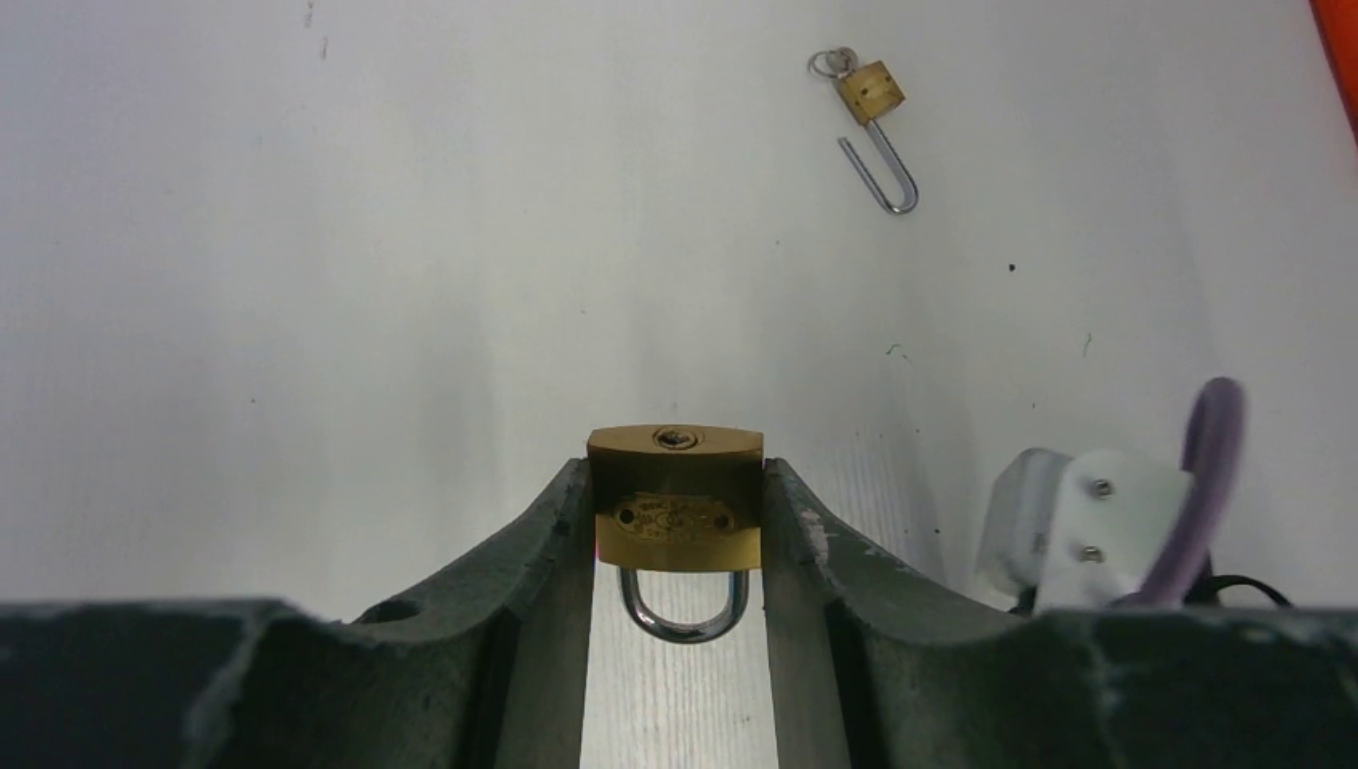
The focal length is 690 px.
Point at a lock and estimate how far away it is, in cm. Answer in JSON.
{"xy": [870, 88], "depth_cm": 37.5}
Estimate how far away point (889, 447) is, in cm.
34.7
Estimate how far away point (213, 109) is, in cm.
27.6
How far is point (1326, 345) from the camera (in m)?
0.479
